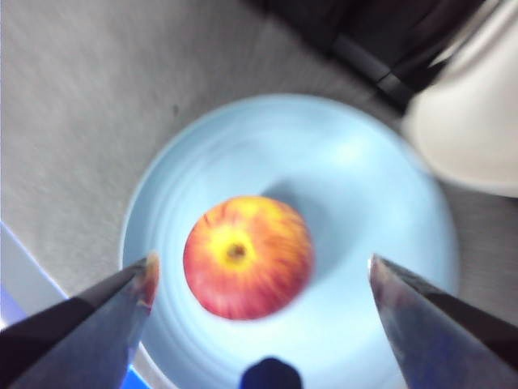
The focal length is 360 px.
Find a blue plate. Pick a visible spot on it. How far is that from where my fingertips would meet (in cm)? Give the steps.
Where the fingertips would meet: pixel (265, 264), depth ≈ 13.4 cm
Blue plate: pixel (364, 186), depth ≈ 23.4 cm
Ahead = object depth − fingertip depth = 23.4 − 13.4 = 10.0 cm
Right of the fingertips ≈ 6.4 cm
Down from the fingertips ≈ -3.0 cm
Total distance = √(ahead² + right² + down²) = √(10.0² + 6.4² + (-3.0)²) = 12.2 cm
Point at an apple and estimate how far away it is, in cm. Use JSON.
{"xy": [247, 255], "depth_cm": 18.2}
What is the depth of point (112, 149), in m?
0.269
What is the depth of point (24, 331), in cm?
7.9
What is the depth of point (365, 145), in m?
0.228
